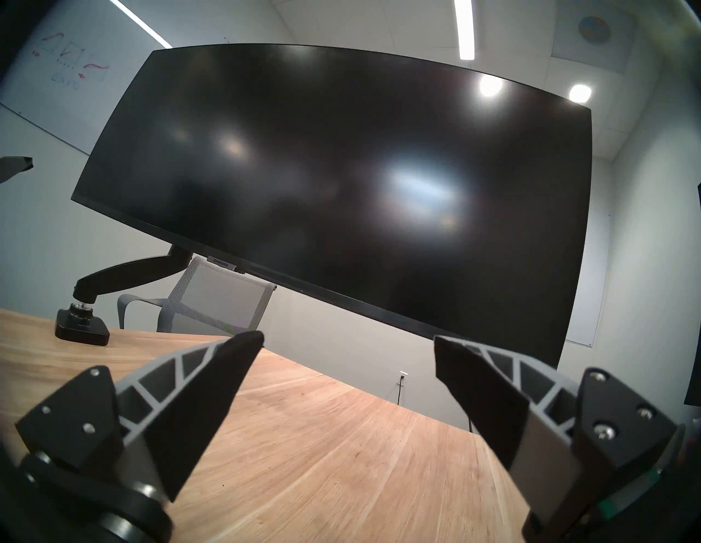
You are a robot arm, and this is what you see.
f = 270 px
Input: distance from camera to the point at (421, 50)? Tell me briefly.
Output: Depth: 1.945 meters.
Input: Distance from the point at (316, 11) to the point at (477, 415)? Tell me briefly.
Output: My estimate is 2.812 meters.
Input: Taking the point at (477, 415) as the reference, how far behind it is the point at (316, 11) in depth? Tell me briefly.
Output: Roughly 1.788 meters.
